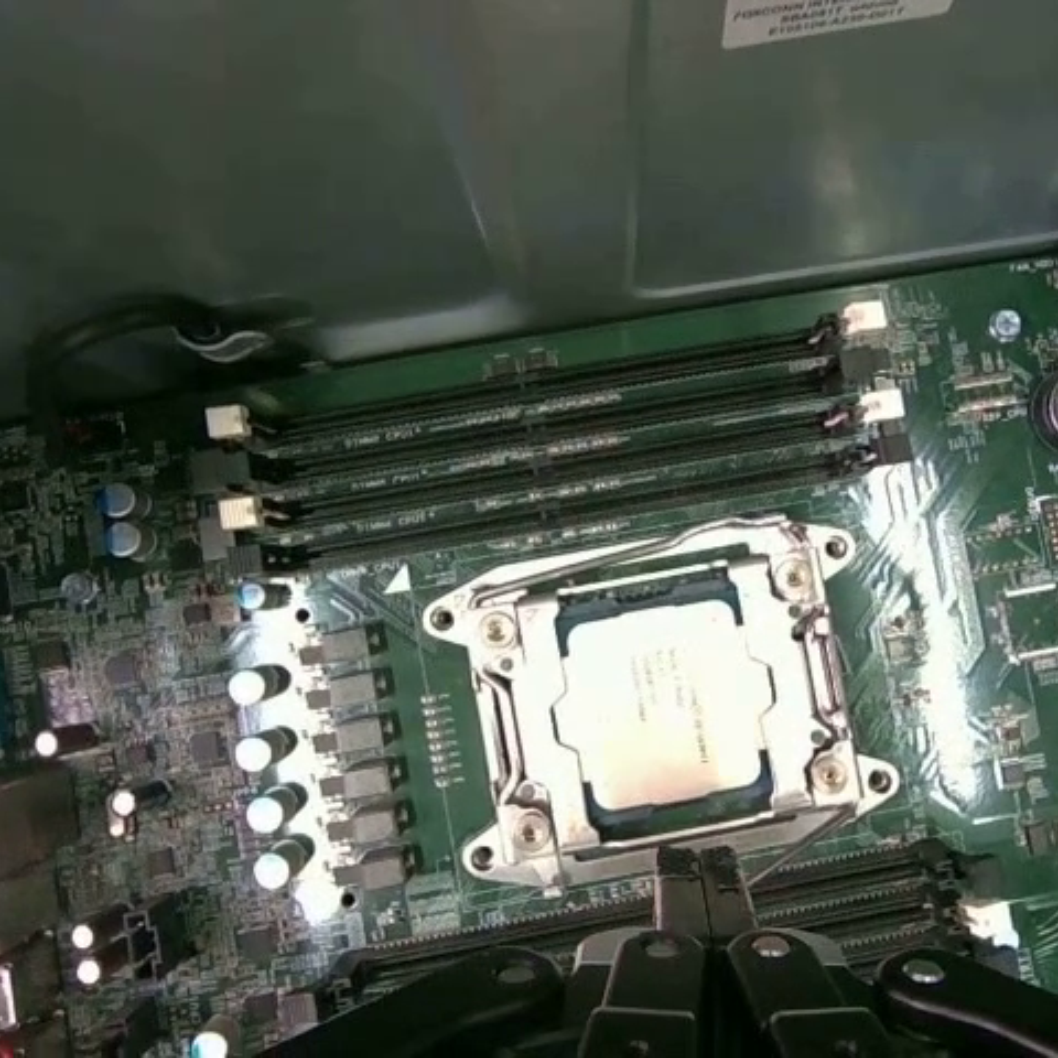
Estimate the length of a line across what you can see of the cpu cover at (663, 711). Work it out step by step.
True span ≈ 8.3 cm
Opposite edges: (485, 745), (841, 679)
Span in pixels = sqrt((841 - 485)^2 + (745 - 679)^2) = 362 px
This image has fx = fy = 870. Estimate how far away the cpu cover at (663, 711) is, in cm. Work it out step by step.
Distance = focal length * true span / span in pixels = 870 * 8.3 / 362 = 19.9 cm
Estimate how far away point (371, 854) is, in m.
0.20
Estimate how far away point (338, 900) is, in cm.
19.9
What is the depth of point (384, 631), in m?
0.20
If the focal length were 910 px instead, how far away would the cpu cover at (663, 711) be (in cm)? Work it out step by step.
Distance = focal length * true span / span in pixels = 910 * 8.3 / 362 = 20.9 cm
